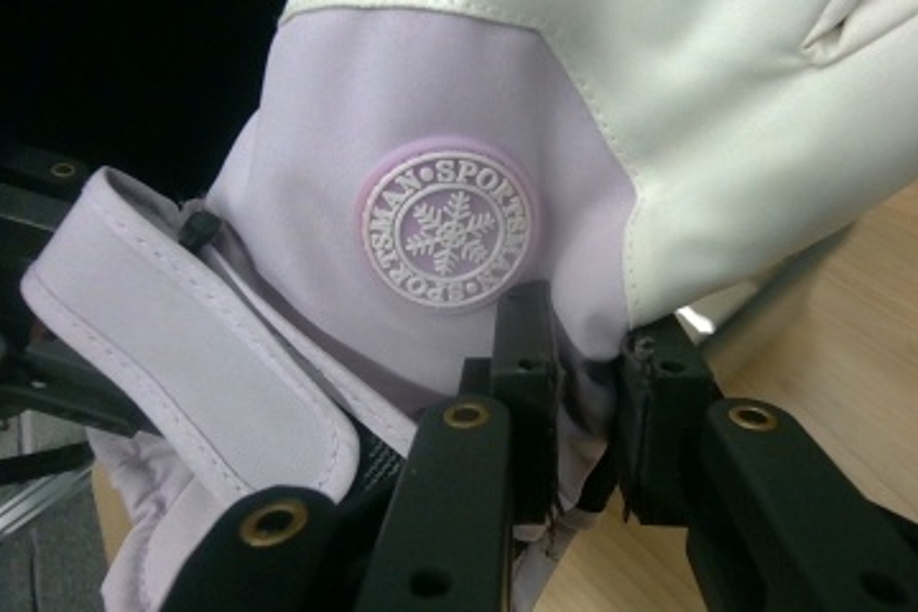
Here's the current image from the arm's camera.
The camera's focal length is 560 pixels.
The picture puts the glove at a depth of 4 inches.
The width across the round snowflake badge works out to 1 inch.
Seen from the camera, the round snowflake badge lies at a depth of 4 inches.
